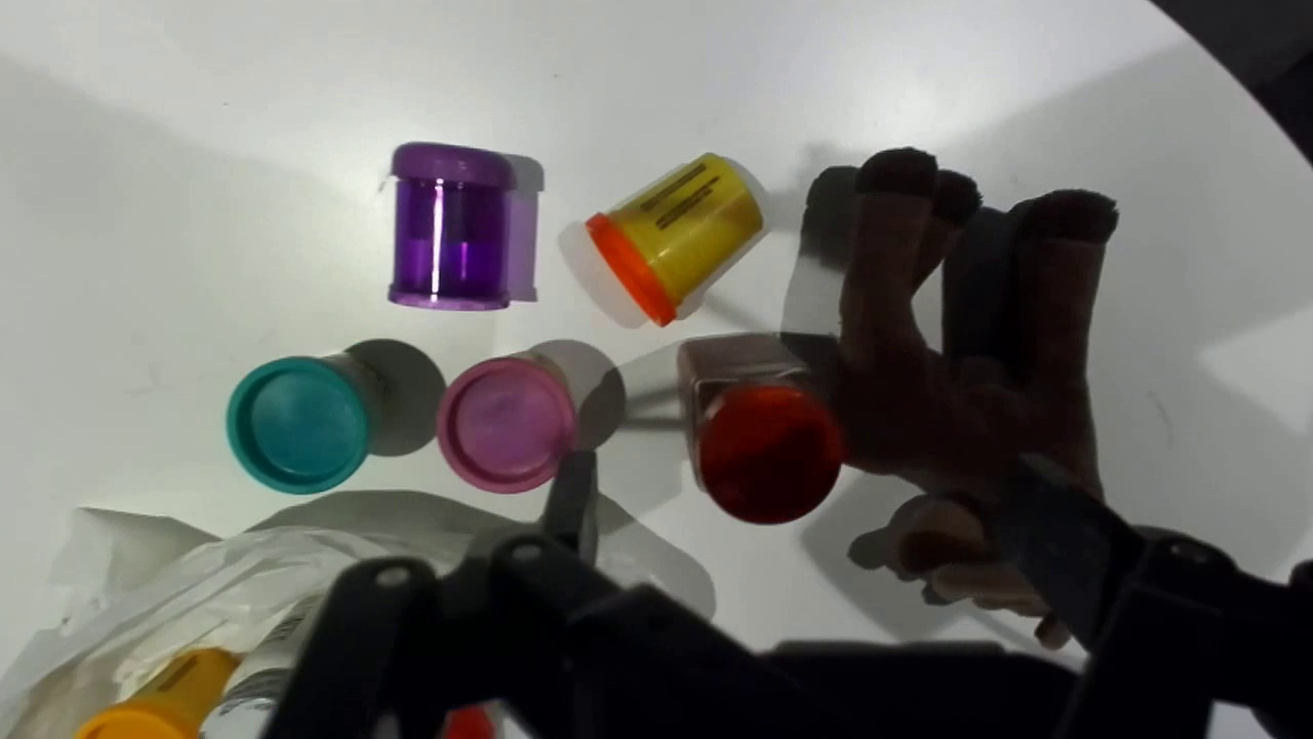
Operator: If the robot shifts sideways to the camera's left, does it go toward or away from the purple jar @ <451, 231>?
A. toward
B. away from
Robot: A
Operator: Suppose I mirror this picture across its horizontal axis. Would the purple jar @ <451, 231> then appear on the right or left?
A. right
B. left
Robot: B
